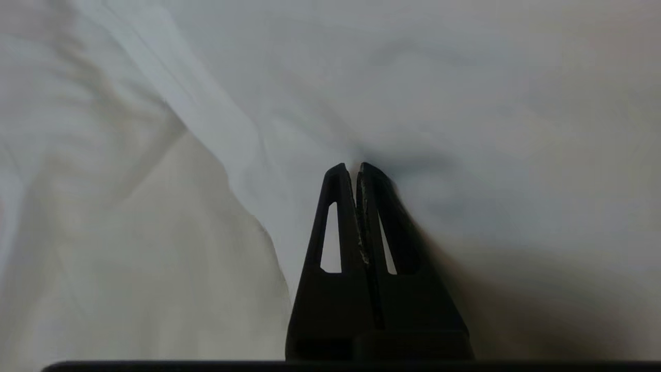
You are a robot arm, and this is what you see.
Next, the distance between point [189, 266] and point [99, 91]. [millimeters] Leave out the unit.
123
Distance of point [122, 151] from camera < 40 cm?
yes
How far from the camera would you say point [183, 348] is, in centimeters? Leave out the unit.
17.7
